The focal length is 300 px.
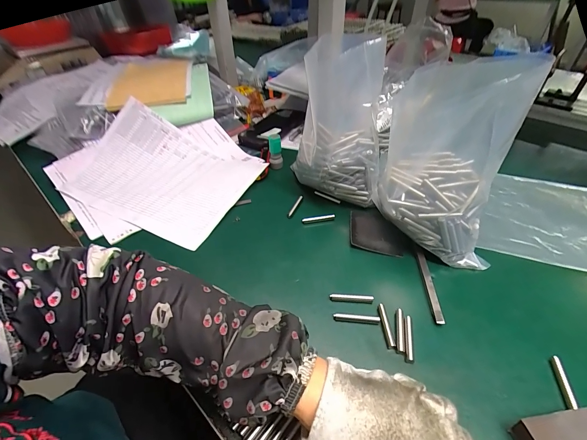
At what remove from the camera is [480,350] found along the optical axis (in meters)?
0.30

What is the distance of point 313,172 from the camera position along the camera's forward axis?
43.9 cm

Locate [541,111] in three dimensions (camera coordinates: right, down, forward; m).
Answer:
(0.551, -0.240, 0.657)

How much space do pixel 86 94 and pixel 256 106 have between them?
0.36m

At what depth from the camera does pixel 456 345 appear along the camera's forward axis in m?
0.30

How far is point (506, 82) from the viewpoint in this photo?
0.847ft

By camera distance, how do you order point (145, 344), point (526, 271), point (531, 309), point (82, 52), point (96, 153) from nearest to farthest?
point (145, 344), point (531, 309), point (526, 271), point (96, 153), point (82, 52)

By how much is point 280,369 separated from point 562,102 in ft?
2.81

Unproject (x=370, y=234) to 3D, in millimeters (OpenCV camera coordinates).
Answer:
(107, 20, 411)

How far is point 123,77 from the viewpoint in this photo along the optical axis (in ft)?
2.73

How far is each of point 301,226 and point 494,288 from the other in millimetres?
256

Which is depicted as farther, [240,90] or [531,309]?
[240,90]

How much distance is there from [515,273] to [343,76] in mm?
335

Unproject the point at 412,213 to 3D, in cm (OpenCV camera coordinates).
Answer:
(14.0, -0.8, 34.9)

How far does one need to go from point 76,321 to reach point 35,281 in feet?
0.12

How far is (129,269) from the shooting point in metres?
0.23

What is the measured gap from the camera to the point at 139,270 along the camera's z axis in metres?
0.23

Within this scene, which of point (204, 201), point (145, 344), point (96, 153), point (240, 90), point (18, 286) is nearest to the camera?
point (18, 286)

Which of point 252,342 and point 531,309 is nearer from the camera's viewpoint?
point 252,342

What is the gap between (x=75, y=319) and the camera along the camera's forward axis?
0.20 m

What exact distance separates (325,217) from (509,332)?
0.26m

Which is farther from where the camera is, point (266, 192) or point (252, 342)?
point (266, 192)

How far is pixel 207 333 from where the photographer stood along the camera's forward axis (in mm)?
216
